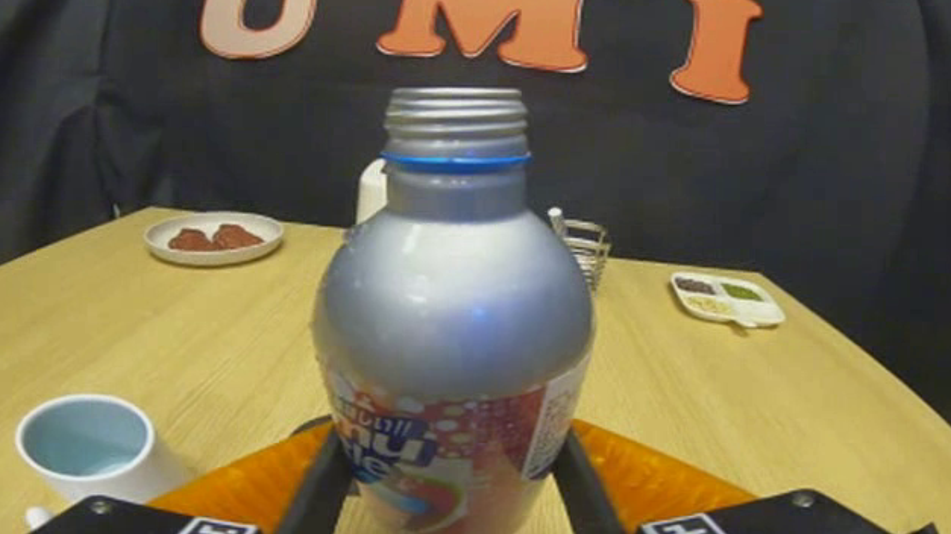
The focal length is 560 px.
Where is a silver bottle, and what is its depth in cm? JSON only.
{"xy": [452, 328], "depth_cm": 9.4}
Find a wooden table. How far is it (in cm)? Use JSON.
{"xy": [789, 404], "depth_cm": 37.6}
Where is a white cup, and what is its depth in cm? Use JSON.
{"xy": [93, 446], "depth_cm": 19.2}
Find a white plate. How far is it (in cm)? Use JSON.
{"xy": [214, 238], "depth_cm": 57.3}
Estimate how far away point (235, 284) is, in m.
0.491
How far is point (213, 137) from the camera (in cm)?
76.2
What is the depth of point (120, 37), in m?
0.652
